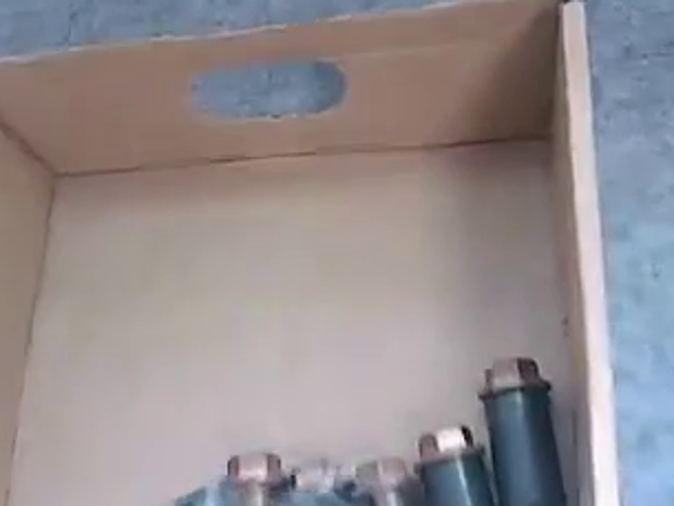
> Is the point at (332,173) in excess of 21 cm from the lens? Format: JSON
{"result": true}
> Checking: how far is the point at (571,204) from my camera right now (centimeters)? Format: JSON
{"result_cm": 23.9}
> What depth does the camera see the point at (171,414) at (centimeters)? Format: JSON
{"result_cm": 31.1}
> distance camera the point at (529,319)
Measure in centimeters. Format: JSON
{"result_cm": 29.0}
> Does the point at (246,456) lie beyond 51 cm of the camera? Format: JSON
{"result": false}
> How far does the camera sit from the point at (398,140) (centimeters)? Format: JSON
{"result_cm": 32.5}
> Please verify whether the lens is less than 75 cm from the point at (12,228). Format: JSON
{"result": true}
